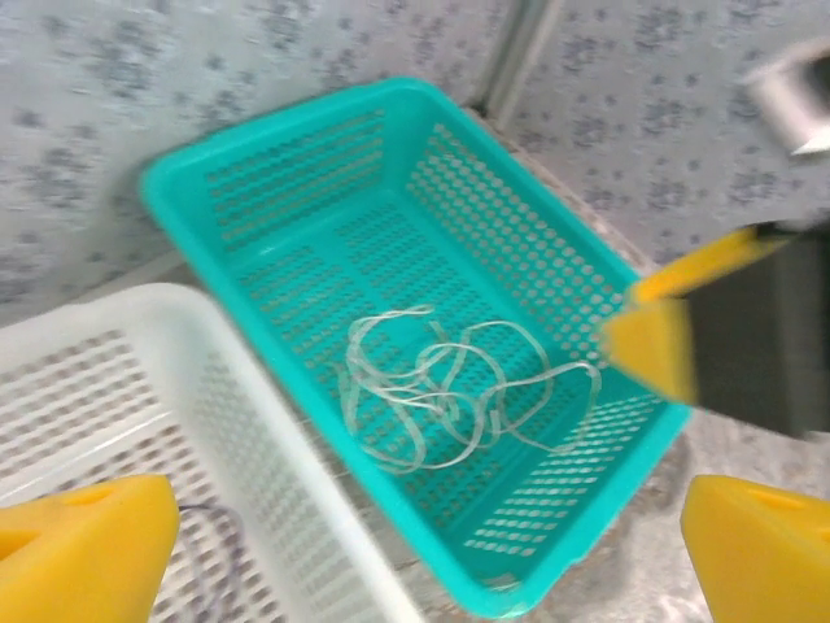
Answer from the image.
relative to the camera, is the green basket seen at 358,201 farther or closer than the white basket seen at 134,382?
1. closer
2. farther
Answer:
2. farther
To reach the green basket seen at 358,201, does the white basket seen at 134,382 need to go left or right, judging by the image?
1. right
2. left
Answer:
1. right
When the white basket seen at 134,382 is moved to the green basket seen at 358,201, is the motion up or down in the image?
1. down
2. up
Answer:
2. up
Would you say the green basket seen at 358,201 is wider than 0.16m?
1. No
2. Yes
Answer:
2. Yes
